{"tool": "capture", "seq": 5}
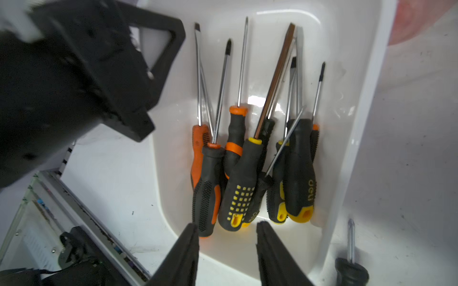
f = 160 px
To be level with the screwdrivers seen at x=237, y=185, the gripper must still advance 2.4 inches.
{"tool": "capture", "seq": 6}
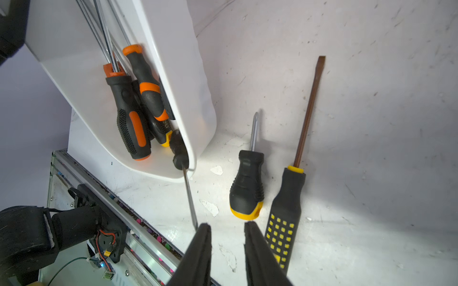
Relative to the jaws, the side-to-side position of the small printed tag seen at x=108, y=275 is 8.3 inches to the left.
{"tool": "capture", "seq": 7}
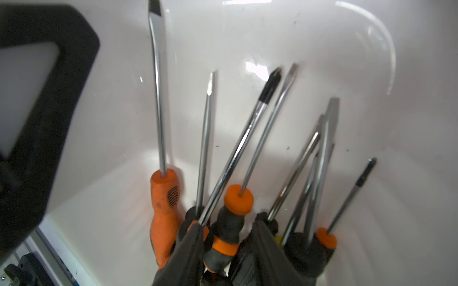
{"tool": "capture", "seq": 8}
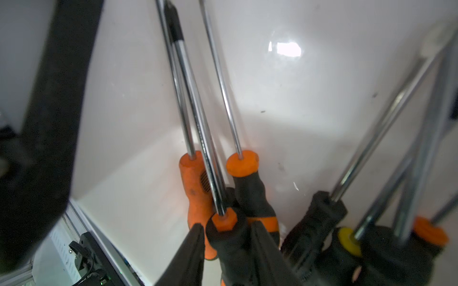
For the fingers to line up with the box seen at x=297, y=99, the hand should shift 1.2 inches to the right.
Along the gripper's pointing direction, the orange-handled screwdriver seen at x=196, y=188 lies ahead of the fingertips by 0.5 inches.
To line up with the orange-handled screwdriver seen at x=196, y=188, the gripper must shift left.
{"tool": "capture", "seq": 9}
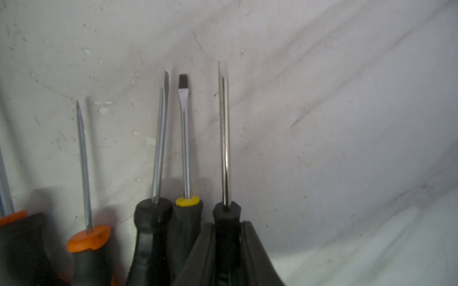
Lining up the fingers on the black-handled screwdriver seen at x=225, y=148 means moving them 0.1 inches to the left and 1.4 inches up.
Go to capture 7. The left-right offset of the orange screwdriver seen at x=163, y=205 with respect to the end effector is 1.9 inches to the left.
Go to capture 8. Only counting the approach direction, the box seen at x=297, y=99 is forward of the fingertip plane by 0.4 inches.
